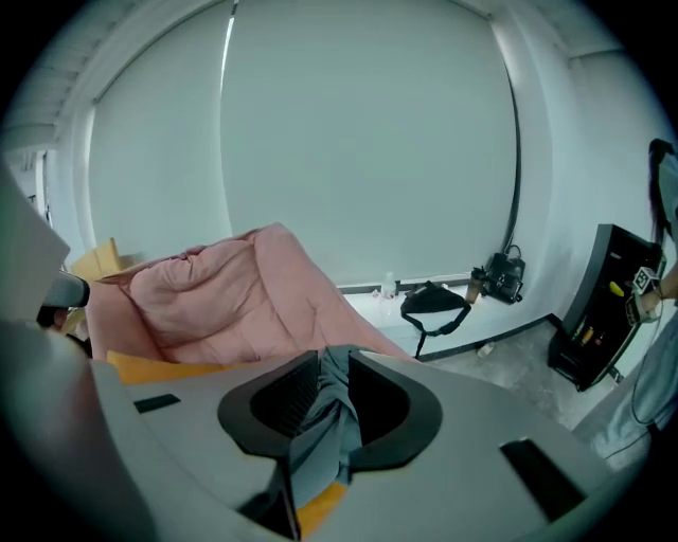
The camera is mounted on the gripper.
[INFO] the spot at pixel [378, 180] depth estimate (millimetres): 634
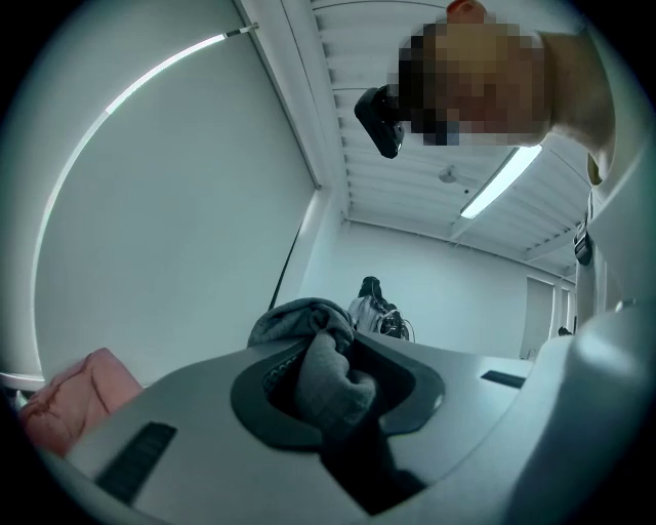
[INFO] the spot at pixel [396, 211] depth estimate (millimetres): 2305
